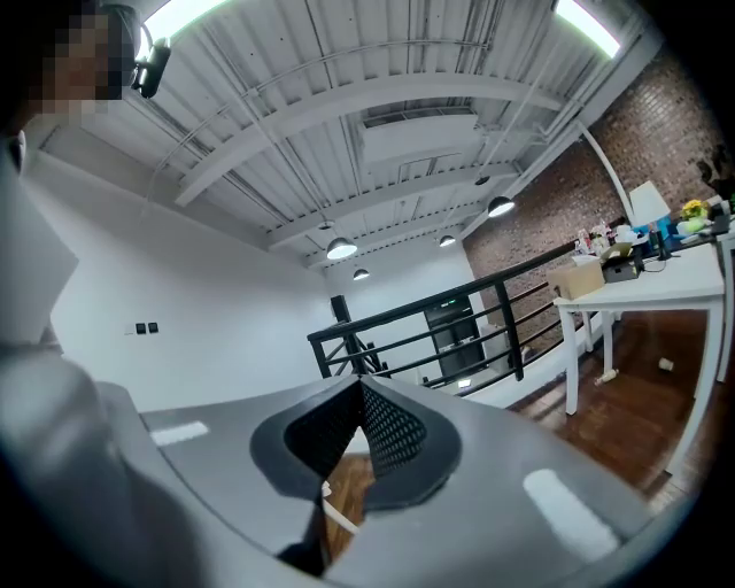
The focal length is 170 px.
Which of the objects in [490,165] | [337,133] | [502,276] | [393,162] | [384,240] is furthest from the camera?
[384,240]

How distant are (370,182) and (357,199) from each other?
0.38 metres

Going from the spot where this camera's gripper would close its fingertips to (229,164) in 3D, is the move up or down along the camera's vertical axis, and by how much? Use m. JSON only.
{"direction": "up", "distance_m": 1.253}

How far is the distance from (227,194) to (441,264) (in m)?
5.64

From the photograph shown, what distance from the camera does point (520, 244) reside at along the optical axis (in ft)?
11.28

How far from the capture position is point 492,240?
4.51m

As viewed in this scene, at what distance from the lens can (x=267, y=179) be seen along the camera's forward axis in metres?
1.96

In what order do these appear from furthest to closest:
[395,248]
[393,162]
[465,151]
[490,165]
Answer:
1. [395,248]
2. [490,165]
3. [465,151]
4. [393,162]

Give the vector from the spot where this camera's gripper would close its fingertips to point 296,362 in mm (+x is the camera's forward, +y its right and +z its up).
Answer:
(2894, -1233, -1316)

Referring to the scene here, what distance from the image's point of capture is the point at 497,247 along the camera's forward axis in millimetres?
4344

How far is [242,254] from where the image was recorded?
237.7cm

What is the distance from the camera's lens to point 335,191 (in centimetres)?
268.4

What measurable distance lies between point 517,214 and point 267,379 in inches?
241.82

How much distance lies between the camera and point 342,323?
2.16 m

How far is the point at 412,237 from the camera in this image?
5.55 metres

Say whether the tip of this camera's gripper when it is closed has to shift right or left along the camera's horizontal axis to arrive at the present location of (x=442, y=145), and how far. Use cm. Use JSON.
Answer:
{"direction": "right", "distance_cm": 102.6}

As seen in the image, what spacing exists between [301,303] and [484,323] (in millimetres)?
6608

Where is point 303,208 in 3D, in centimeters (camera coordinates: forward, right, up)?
(287.5, -106.7, 145.5)

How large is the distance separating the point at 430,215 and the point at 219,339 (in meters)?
5.39

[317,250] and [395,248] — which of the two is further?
[395,248]

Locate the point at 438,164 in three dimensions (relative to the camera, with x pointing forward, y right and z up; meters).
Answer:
(2.571, 1.336, 2.223)

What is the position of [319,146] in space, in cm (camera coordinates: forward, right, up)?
(174.5, -53.0, 175.2)

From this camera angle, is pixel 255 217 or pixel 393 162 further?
pixel 255 217

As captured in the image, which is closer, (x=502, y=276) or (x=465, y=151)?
(x=502, y=276)

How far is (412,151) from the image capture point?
1774mm

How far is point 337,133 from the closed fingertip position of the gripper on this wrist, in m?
2.45

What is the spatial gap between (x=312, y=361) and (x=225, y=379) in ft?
7.22
